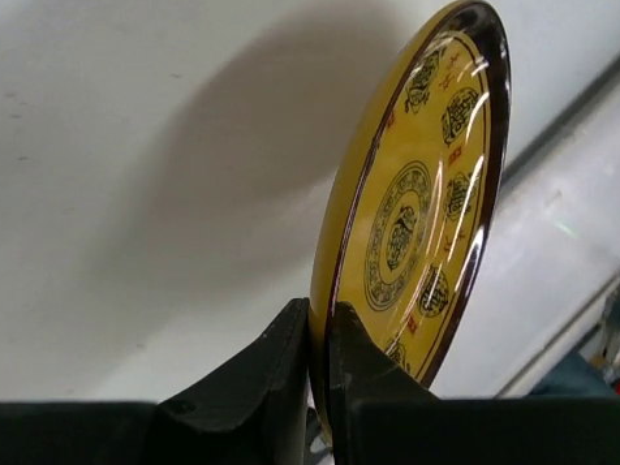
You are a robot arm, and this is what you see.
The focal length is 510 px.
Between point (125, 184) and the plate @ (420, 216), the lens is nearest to point (125, 184).
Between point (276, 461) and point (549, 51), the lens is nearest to point (276, 461).
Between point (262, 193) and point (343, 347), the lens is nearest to point (343, 347).
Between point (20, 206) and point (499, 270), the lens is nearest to point (20, 206).
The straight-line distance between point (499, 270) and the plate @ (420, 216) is 23.3cm.
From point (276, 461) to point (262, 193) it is 13.7cm.
